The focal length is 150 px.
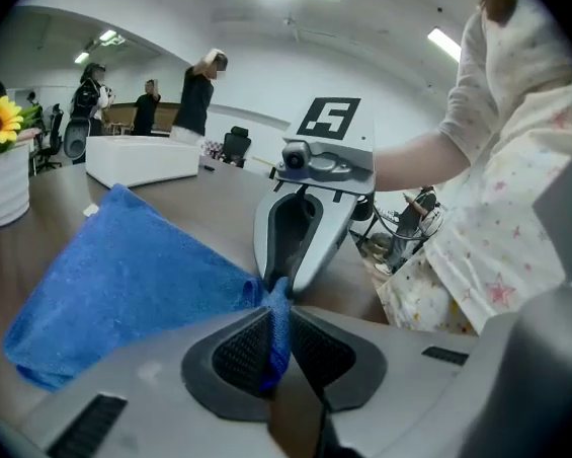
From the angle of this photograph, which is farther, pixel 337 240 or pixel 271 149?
pixel 271 149

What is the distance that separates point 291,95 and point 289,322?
121.08 inches

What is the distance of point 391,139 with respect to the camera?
2227mm

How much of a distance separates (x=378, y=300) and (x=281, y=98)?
3.048 m

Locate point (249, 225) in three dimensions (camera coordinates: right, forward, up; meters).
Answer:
(-0.063, 0.261, 0.006)

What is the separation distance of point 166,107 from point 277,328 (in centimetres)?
442.6

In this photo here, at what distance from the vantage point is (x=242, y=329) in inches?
2.79

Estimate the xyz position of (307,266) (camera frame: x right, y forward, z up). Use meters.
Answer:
(0.016, 0.114, -0.029)

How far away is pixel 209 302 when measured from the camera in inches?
4.57

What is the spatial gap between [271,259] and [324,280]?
0.360ft

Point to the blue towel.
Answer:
(123, 277)

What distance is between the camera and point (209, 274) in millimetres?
134

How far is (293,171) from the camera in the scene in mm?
150

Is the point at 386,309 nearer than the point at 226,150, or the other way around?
the point at 386,309

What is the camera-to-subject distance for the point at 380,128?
7.195ft

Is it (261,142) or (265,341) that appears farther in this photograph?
(261,142)

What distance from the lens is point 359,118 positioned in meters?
0.109

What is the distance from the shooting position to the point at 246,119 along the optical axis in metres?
2.431
